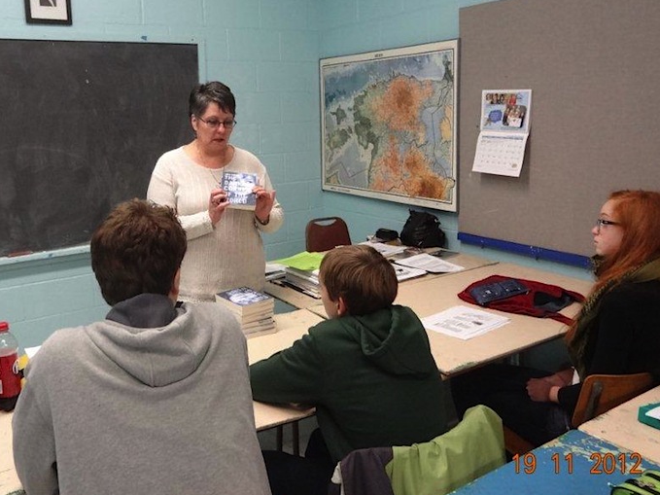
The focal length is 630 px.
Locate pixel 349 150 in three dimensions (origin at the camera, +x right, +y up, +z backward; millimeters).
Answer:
(130, 657, -4237)

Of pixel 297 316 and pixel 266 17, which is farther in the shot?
pixel 266 17

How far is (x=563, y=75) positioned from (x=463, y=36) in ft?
2.12

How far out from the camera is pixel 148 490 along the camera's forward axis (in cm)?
115

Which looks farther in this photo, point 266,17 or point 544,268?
point 266,17

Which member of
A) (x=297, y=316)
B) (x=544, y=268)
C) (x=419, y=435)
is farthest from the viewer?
(x=544, y=268)

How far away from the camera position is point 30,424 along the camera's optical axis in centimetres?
118

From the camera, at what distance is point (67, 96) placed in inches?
135

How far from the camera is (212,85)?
2.52m

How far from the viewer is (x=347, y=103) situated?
418cm

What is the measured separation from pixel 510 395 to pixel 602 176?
1.14m

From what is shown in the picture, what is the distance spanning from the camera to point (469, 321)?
94.6 inches

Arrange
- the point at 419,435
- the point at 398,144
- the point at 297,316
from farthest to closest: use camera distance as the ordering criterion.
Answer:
the point at 398,144, the point at 297,316, the point at 419,435

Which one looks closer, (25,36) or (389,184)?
(25,36)

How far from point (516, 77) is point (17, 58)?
256 centimetres

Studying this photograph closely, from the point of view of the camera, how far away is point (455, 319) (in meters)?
2.43

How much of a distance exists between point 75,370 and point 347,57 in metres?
3.35

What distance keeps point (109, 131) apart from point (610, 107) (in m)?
2.62

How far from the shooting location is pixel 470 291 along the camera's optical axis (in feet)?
8.74

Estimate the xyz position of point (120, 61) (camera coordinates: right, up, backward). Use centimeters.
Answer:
(-121, 107, -356)

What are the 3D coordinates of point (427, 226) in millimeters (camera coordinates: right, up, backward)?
(547, 121, -3554)

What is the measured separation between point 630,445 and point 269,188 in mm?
1675

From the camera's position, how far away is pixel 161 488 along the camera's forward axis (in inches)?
45.4
